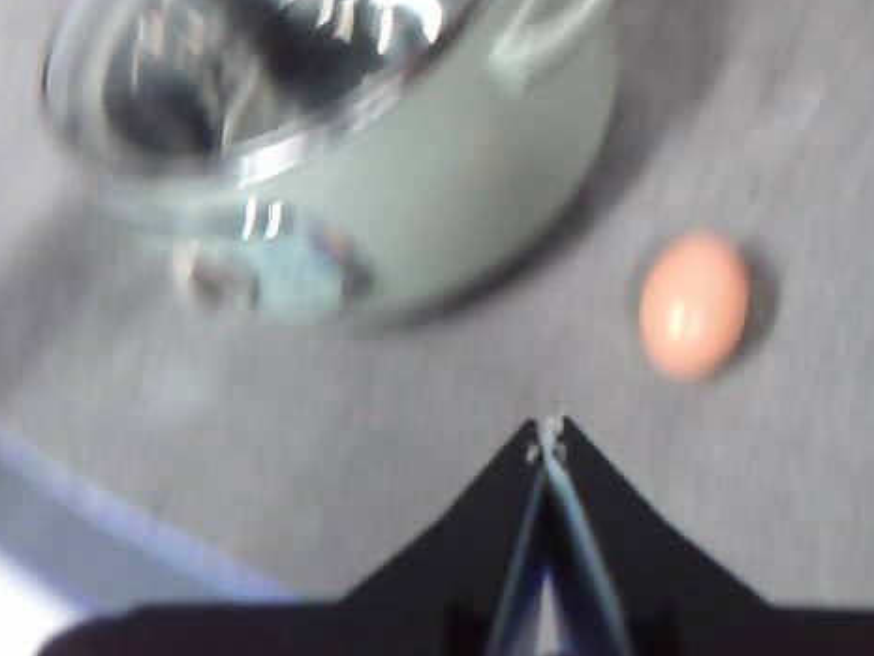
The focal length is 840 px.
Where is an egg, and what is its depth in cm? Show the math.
Position in the image: (694, 303)
Endpoints: (671, 377), (718, 234)
Size in the image = √((718 - 671)² + (377 - 234)²) = 151 px
True size ≈ 6.3 cm
Depth = focal length · true size / size in the image = 840 · 6.3 / 151 = 35.0 cm
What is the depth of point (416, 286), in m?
0.375
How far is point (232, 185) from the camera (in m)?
0.307
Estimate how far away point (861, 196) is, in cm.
37.0
